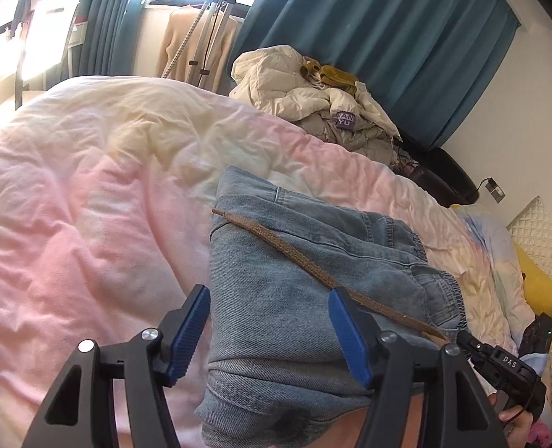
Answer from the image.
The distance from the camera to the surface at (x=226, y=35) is 97.9 cm.
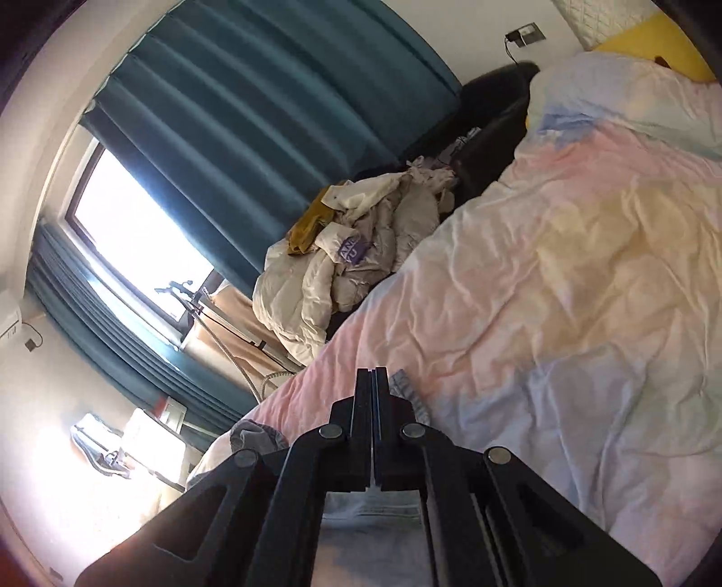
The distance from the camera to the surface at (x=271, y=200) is 126.3 cm.
